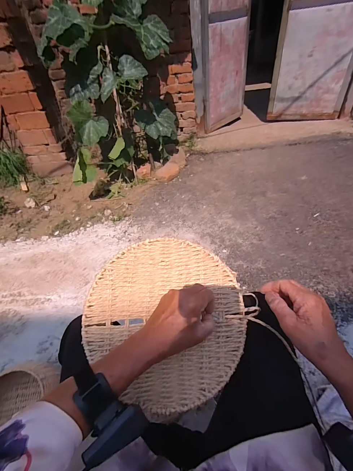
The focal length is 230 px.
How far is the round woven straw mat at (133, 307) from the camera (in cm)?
40.4
